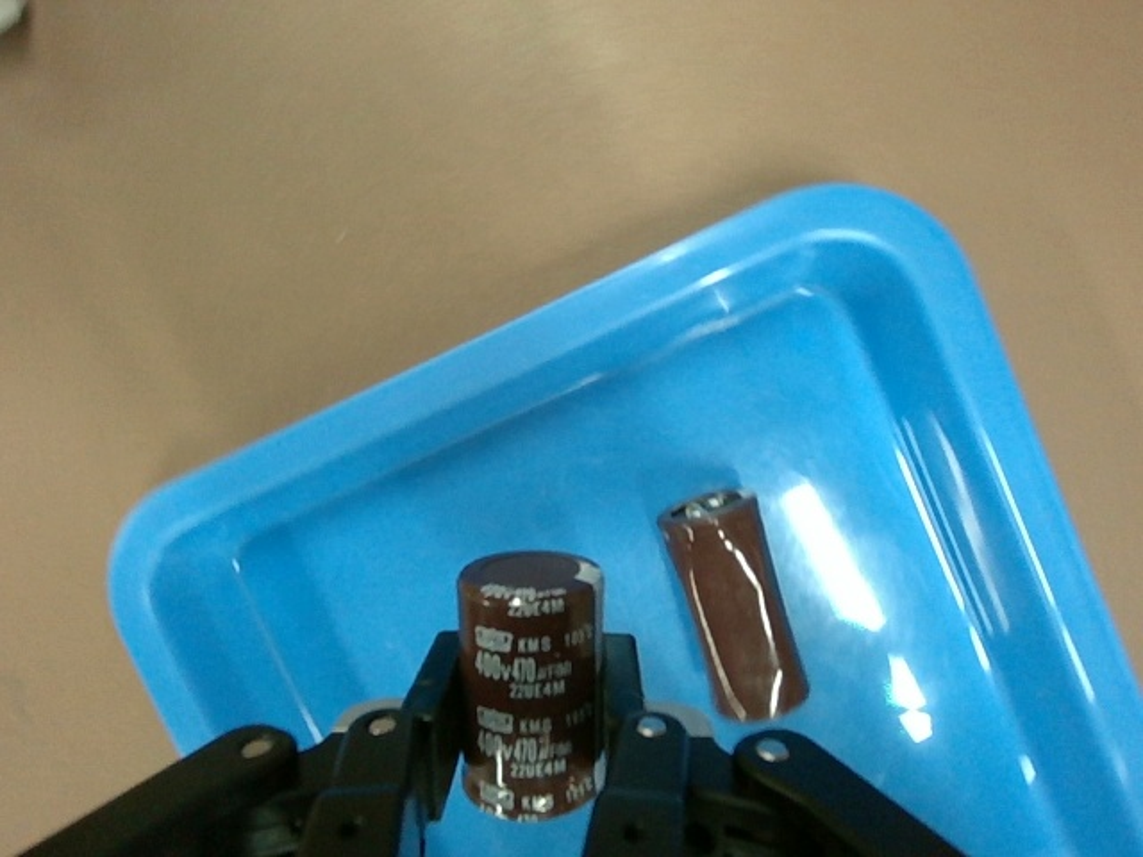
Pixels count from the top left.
A grasp on the dark brown capacitor located at (529, 606) requires a jaw opening of about 1.0 inches.
Based on the photo, the length of the dark brown capacitor located at (529, 606) is estimated at 2.0 inches.
In the real scene, the dark brown capacitor located at (529, 606) and the blue tray located at (804, 356) are separated by 4.9 inches, point to point.
